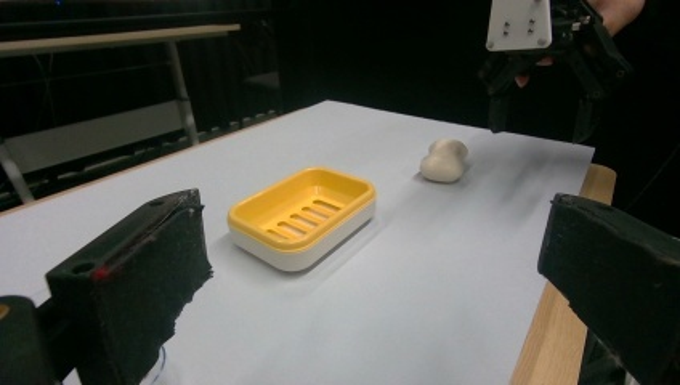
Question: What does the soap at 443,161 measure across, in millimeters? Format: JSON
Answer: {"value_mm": 51}

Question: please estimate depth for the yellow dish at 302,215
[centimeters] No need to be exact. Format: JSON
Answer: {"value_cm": 35}

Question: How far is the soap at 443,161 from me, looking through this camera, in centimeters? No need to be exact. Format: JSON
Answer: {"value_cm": 42}

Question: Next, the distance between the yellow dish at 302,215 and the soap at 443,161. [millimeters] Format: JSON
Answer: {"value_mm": 184}

